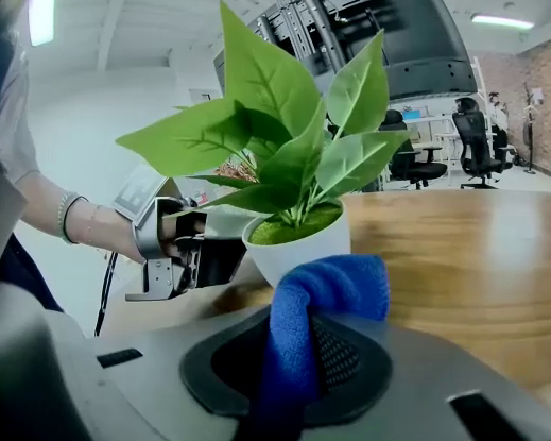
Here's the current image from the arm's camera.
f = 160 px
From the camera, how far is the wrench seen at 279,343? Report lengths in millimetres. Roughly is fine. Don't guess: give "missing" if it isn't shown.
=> missing
Estimate how far the spot at pixel 406,170 lies from the spot at pixel 418,274 in the physical scene. Report lengths in millimetres. Roughly is fine.
=> 1754mm.
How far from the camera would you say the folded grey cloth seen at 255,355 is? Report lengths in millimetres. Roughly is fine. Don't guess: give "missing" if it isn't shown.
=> missing
